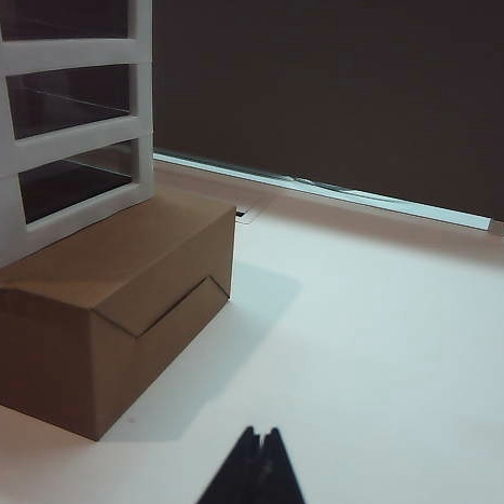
Question: I need to center on the box at pixel (99, 313). Shift left or right?
Answer: I'd say left.

Question: Measured only along the gripper's pointing direction, how far away from the fingertips is the box at pixel (99, 313)?
Answer: Estimated 5.5 inches.

